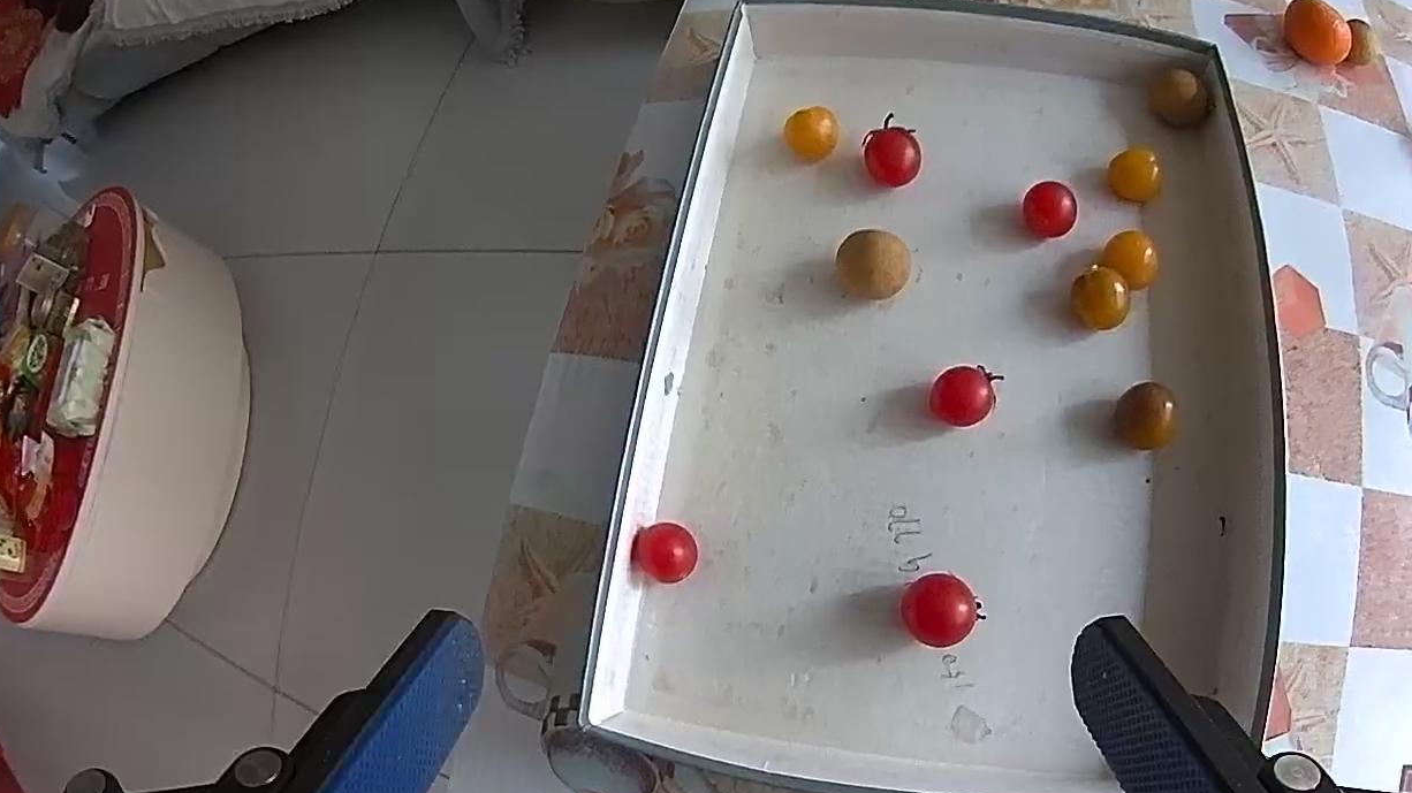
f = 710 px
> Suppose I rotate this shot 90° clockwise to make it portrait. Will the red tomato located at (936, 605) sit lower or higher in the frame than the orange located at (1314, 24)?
higher
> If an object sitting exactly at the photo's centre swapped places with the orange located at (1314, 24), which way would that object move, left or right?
right
